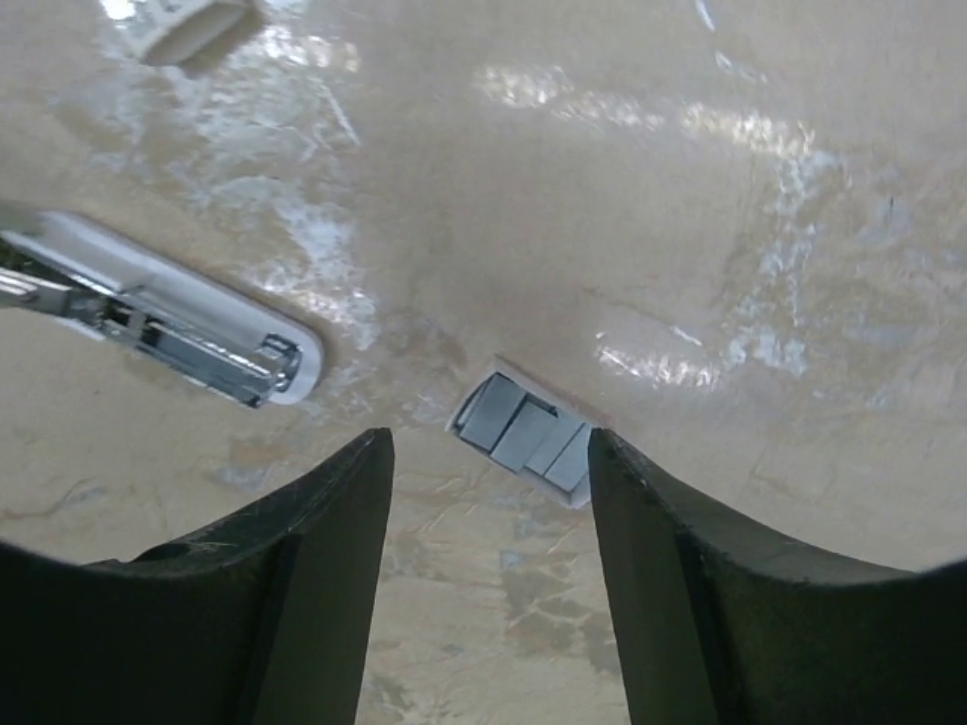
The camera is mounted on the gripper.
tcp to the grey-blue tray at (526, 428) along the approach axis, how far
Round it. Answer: 4 cm
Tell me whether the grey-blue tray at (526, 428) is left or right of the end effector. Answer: right
